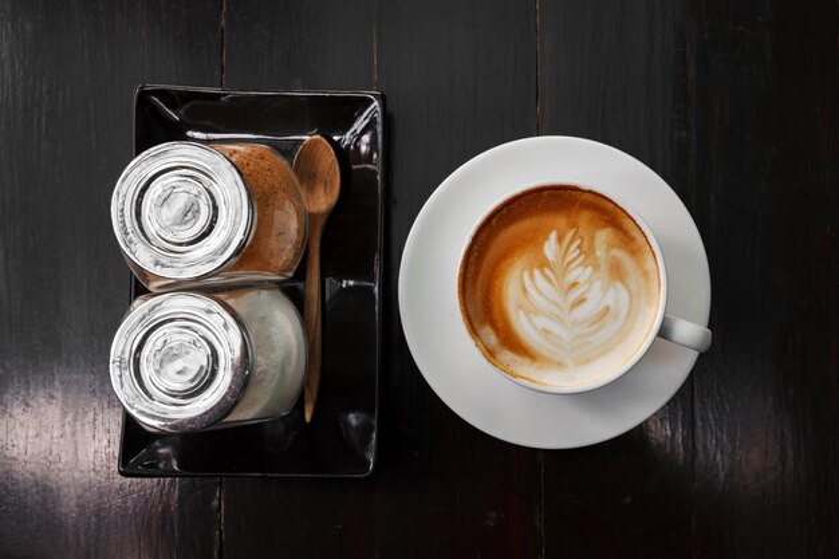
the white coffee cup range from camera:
51.4 cm.
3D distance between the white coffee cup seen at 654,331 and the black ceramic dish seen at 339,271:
15.7 cm.
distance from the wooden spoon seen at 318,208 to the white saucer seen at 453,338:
9.2 cm.
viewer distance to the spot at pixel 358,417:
57.1 cm.
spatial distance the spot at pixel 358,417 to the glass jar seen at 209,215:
12.9 cm.
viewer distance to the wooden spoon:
56.7 cm.
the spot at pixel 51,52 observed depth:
61.3 cm.
